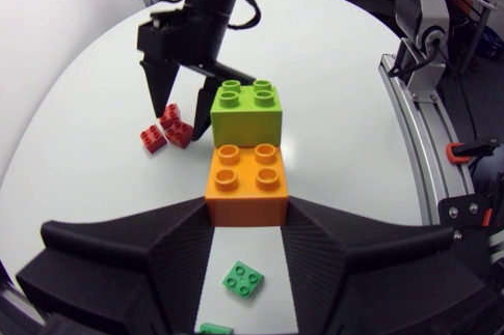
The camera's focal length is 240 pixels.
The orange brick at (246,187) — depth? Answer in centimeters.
The orange brick at (246,187) sits about 9.1 centimeters away.
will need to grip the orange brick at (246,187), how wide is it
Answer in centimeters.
Approximately 3.1 centimeters.
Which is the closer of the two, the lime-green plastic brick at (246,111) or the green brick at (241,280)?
Pretty sure it's the lime-green plastic brick.
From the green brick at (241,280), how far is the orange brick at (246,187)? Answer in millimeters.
Roughly 173 millimeters in a straight line.
